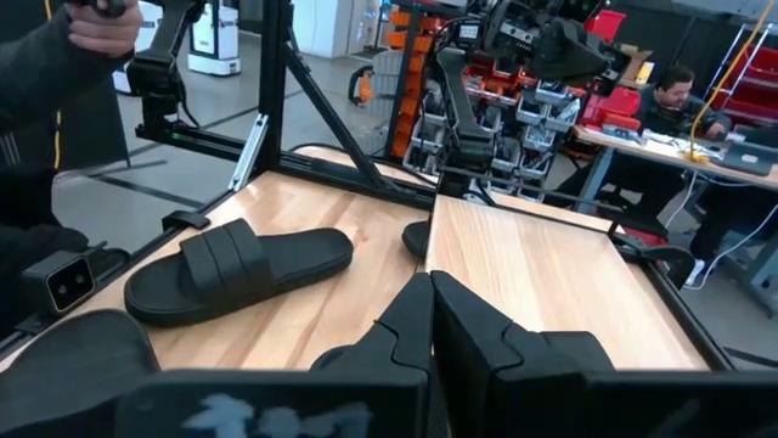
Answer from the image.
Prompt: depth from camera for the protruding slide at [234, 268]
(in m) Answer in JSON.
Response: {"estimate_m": 0.407}

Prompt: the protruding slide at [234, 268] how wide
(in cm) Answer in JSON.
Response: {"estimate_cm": 9.4}

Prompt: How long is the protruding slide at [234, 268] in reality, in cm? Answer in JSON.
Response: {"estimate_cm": 25.8}

